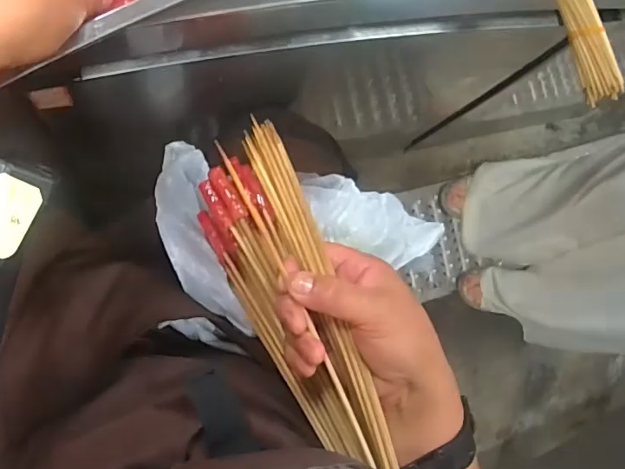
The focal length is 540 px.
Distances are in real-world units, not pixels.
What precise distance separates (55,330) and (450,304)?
96.3cm

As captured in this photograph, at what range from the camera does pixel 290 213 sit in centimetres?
32.5

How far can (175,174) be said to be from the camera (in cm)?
44.0

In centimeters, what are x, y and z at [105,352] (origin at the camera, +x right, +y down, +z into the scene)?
(-15.7, 9.5, 38.9)

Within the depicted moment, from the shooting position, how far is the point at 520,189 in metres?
1.042

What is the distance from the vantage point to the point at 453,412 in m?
0.337

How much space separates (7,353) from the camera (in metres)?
0.389

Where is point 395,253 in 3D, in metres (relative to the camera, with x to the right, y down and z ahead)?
(0.072, 0.016, 0.458)

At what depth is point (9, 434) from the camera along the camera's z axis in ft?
1.158

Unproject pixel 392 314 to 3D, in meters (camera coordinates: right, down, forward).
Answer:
(0.048, 0.046, 0.308)

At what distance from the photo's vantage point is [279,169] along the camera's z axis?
0.328m

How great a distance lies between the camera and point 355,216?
0.431m

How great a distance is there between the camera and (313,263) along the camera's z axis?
324mm
